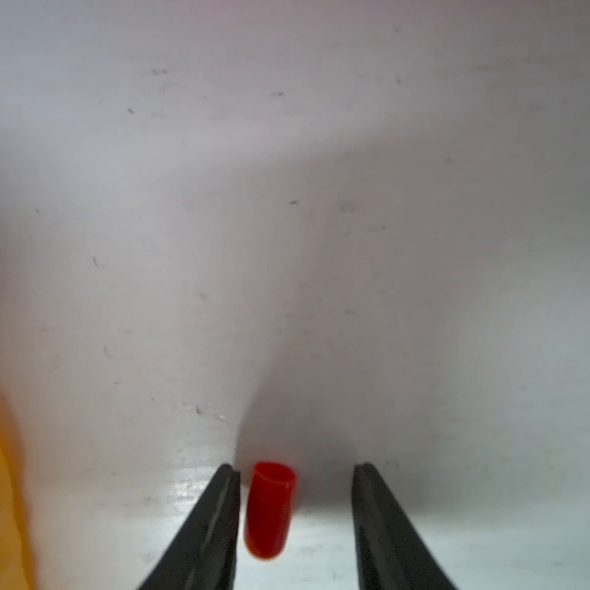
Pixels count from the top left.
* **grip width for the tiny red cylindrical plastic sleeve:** 0.5 inches
